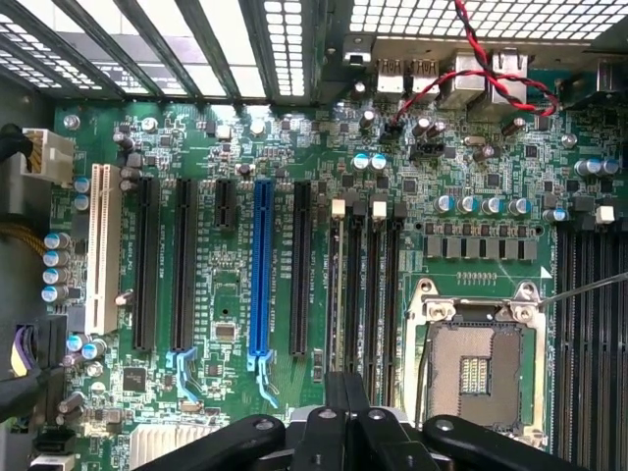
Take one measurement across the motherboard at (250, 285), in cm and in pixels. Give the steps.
True size ≈ 27.1 cm
Edge pixels: (47, 286), (555, 284)
Apparent size = √((555 − 47)² + (286 − 284)²) = 508 px
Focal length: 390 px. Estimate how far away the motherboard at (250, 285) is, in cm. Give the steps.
Depth = focal length × true size ÷ apparent size = 390 × 27.1 ÷ 508 = 20.8 cm
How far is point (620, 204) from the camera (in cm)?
20.9
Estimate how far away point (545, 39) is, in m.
0.174
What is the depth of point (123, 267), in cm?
20.6
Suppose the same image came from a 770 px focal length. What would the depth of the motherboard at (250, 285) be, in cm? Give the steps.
Depth = focal length × true size ÷ apparent size = 770 × 27.1 ÷ 508 = 41.1 cm
